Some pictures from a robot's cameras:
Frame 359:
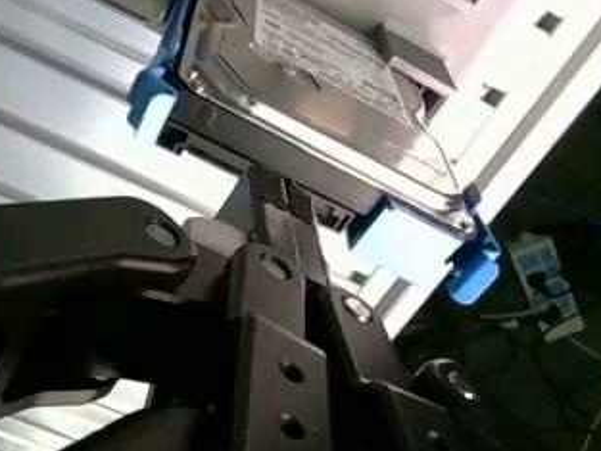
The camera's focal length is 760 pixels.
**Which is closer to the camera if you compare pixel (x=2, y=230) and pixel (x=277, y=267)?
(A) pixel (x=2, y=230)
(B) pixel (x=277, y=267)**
A

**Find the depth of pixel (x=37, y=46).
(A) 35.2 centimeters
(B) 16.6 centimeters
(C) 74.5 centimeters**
A

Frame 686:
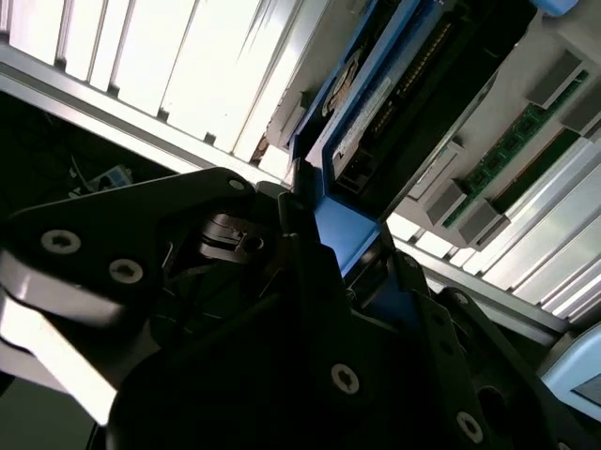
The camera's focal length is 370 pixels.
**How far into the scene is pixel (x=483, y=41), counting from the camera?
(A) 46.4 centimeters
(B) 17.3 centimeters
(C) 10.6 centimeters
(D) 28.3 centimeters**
C

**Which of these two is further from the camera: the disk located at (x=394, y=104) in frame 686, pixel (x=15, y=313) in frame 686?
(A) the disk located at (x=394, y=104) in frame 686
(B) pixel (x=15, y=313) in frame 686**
A

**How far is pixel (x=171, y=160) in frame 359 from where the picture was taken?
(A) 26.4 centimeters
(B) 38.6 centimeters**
B

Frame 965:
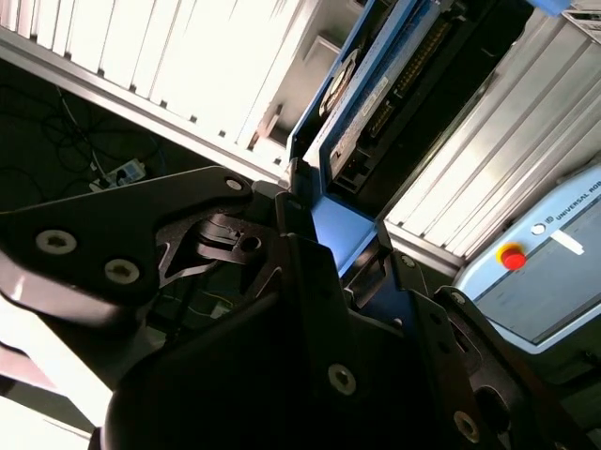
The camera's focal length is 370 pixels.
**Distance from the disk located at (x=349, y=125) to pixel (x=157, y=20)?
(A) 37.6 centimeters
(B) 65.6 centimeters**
A

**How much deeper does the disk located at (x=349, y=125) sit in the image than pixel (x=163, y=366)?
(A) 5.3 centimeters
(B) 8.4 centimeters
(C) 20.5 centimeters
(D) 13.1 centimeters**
B

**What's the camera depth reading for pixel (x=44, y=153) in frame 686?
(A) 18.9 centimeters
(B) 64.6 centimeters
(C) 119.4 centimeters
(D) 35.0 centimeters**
C

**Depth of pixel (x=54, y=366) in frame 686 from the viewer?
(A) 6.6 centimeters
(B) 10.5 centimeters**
A

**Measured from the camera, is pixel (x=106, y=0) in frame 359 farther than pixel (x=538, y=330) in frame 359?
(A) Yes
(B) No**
B

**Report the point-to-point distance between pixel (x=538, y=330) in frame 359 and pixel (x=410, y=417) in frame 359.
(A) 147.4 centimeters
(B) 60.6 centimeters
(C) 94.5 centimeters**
A

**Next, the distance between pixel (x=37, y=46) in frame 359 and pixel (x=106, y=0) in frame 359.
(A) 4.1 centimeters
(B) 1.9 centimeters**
A

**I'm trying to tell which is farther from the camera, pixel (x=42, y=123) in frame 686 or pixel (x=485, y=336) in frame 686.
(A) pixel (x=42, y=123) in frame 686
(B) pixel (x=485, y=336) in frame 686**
A

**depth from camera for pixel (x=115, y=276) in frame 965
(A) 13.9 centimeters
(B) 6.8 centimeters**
B

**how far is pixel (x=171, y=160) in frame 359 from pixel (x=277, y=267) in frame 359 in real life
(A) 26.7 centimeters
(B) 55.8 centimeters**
A

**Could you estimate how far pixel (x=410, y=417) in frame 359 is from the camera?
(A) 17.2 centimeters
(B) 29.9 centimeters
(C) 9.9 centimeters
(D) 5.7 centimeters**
C

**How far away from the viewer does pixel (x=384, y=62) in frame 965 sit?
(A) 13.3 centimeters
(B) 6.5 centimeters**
A

